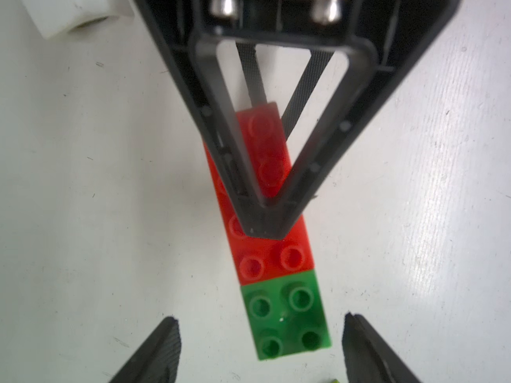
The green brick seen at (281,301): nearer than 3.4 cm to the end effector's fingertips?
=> Yes.
